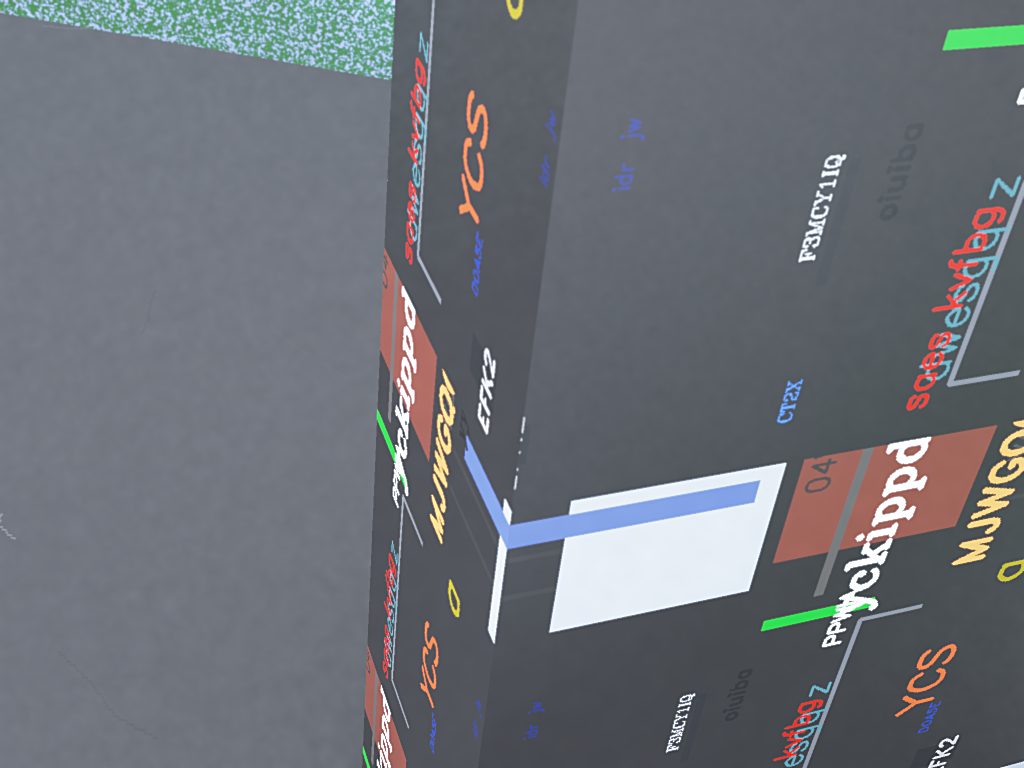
**Question:** What is the depth value of the point at x=556, y=689? Answer in a sentence.
**Answer:** Measured from the camera, the point at x=556, y=689 is 203 mm away.

**Question:** How far does the point at x=693, y=55 sit from the point at x=782, y=647? Answer in a sentence.
**Answer:** The segment joining the point at x=782, y=647 and the point at x=693, y=55 has a length of 109 mm.

**Question:** I'm trying to figure out if the point at x=642, y=56 or the point at x=782, y=647 is closer to the camera. Which? Answer in a sentence.
**Answer:** Comparing the point at x=642, y=56 with the point at x=782, y=647, the nearer to the camera is the point at x=642, y=56.

